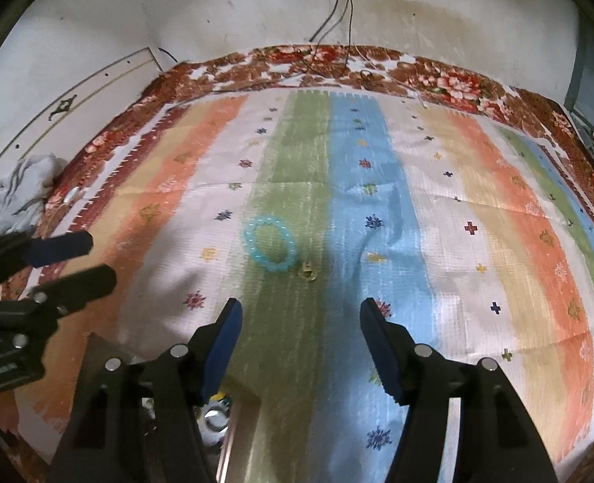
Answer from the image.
How far does pixel (404, 88) sit from pixel (163, 324)?
A: 40.1 cm
B: 83.3 cm
C: 173.2 cm
D: 360.2 cm
Answer: B
Which sits closer to the camera, pixel (391, 52) or pixel (131, 219), in this frame?
A: pixel (131, 219)
B: pixel (391, 52)
Answer: A
What depth does the camera see pixel (404, 88) at?
A: 59.4 cm
B: 27.7 cm
Answer: A
how far away is pixel (131, 219) from pixel (174, 219)
A: 5.3 cm
B: 8.7 cm
Answer: B
Between pixel (174, 219) and pixel (399, 357), which is at greater depth?
A: pixel (174, 219)
B: pixel (399, 357)
Answer: A
Can you tell how far pixel (163, 324) is from the camera?
A: 44.0 cm
B: 92.1 cm
C: 192.6 cm
D: 21.0 cm
Answer: D
Pixel (391, 52) is how far from pixel (157, 76)?
A: 47.0 cm
B: 102.0 cm
Answer: B
Depth to pixel (157, 76), please.
A: 79.4 cm
B: 150.4 cm
C: 284.6 cm
D: 538.8 cm
Answer: A
